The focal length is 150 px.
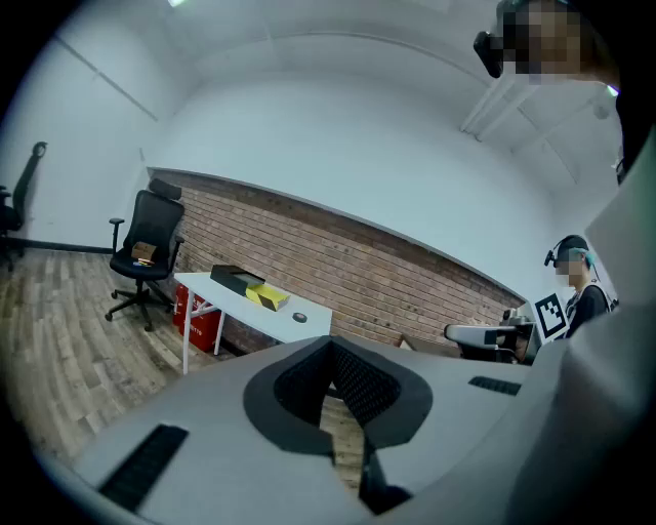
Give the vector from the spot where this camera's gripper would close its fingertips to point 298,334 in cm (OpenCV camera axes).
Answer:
(-13.4, 24.7, 48.4)

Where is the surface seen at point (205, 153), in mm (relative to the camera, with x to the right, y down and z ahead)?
(-1228, -1079, 1099)

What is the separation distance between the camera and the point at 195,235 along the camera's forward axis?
121.3 centimetres

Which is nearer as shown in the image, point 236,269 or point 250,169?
point 236,269

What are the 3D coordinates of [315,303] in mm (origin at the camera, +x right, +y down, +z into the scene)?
(-106, 307, 1125)

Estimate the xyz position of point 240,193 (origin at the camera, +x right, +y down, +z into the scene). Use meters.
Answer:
(-0.791, -0.610, 1.200)

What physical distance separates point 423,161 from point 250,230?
1.492 m

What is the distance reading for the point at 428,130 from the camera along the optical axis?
958 millimetres

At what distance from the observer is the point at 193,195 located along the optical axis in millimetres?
1236

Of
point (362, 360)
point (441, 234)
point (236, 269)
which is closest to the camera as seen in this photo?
point (362, 360)

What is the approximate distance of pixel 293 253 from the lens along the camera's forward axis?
3.780ft

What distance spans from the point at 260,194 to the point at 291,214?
0.350m

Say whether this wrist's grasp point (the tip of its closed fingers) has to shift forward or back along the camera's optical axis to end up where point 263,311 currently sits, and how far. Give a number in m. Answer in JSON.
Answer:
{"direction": "forward", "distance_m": 0.568}

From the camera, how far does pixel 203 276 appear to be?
0.726 m

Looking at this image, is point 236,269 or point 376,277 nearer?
point 236,269

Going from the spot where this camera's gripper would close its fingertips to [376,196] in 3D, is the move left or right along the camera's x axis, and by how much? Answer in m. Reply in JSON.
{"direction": "right", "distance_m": 0.317}

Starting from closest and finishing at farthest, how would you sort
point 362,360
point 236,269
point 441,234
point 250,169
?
1. point 362,360
2. point 236,269
3. point 441,234
4. point 250,169

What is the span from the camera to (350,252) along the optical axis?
44.50 inches

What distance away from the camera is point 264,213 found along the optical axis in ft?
3.868

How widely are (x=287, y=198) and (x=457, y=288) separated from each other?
1.594 metres

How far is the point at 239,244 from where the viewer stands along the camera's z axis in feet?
3.872

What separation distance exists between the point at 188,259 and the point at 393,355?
1820mm

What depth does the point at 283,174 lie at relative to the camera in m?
1.035

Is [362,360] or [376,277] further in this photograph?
[376,277]

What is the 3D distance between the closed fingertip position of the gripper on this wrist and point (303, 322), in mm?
678

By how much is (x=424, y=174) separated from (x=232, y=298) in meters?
1.479

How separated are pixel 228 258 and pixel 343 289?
3.271 ft
